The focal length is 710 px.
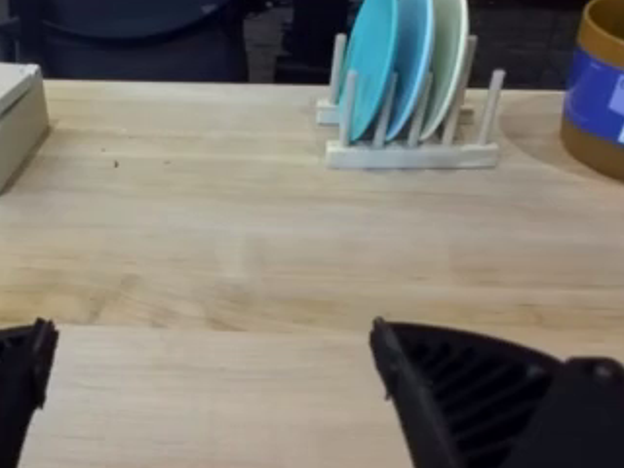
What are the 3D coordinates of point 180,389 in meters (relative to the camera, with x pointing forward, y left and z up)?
(0.356, 0.067, -0.079)

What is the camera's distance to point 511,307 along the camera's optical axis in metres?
0.44

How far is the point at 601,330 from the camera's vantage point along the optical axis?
1.406ft

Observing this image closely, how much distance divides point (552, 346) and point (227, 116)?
30.4 centimetres

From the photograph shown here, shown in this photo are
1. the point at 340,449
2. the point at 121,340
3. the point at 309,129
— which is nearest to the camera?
the point at 340,449

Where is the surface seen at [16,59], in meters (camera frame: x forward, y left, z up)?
(1.380, 0.591, 0.352)

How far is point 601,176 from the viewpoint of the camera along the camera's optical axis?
56.6 cm

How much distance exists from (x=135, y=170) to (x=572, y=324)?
30.0 cm

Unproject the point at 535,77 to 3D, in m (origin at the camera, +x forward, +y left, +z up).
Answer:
(2.768, -0.795, 0.567)

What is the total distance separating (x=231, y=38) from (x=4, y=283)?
1.15m

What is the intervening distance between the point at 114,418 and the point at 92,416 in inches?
0.42

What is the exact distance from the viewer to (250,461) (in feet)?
1.08

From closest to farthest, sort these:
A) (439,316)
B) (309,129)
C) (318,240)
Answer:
(439,316), (318,240), (309,129)

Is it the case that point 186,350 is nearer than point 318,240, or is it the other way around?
point 186,350

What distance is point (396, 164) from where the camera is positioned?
0.55 meters

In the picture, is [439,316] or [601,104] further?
[601,104]

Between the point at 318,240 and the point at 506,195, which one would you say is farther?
the point at 506,195

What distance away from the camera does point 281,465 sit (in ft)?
1.08

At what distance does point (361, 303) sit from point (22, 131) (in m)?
0.28

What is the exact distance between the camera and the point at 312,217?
0.48m

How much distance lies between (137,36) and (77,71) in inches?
5.91

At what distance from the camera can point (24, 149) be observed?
50.7cm

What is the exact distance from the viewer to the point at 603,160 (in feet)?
1.84
